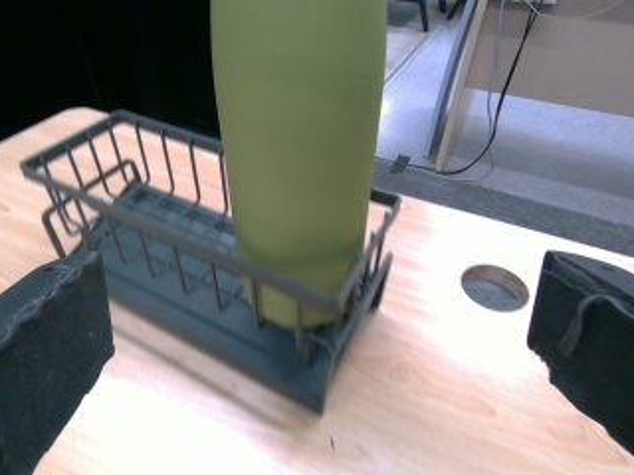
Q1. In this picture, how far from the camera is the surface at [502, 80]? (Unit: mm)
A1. about 1399 millimetres

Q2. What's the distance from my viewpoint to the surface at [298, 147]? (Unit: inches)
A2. about 6.4 inches

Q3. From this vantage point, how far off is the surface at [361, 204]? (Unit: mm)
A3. about 199 millimetres

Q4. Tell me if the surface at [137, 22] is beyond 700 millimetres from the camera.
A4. yes

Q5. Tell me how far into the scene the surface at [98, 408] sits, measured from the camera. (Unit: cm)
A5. about 25.2 centimetres

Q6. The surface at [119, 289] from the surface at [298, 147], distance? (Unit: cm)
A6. about 20.9 centimetres

